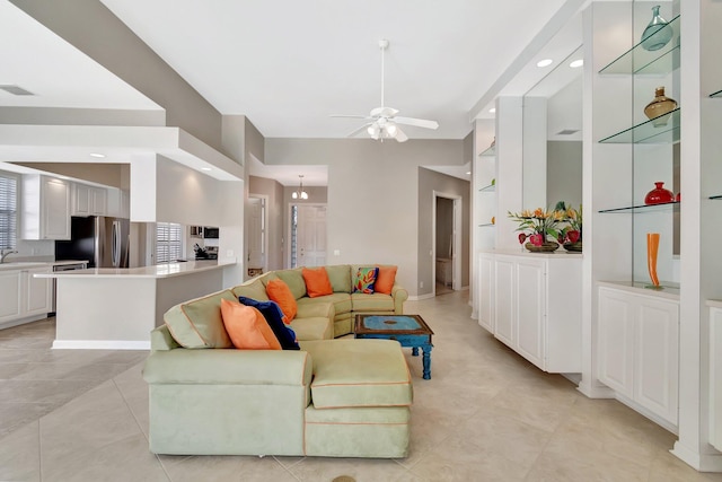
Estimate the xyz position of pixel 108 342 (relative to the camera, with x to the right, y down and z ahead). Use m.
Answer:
(-2.93, 1.18, 3.82)

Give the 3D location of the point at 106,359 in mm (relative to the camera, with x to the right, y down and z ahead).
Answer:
(-2704, 1259, 3498)

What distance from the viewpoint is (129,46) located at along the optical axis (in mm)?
3174

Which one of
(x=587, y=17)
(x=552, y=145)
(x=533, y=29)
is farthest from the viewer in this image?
(x=552, y=145)

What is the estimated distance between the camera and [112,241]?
6.04 meters

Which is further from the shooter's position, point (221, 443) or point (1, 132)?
point (1, 132)

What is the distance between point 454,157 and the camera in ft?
21.8

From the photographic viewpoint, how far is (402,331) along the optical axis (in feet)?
9.65

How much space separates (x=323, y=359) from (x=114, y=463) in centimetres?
127

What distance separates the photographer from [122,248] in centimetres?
622

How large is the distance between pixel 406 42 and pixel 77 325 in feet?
16.0

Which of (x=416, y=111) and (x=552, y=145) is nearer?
(x=552, y=145)

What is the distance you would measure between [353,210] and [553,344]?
4.41 meters

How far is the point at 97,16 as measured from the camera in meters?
2.77

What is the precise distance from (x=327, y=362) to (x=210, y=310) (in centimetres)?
80

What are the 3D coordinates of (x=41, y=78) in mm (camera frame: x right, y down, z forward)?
(-3017, -1532, 3104)

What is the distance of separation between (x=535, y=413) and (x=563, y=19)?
330 centimetres

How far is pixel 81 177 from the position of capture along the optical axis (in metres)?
5.82

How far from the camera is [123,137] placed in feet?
11.7

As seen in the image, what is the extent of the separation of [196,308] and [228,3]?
2599mm

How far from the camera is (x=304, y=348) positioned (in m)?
2.34

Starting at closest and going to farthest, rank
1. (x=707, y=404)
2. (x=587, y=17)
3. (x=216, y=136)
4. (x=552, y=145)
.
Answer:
(x=707, y=404) → (x=587, y=17) → (x=552, y=145) → (x=216, y=136)

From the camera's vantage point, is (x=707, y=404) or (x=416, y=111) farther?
(x=416, y=111)
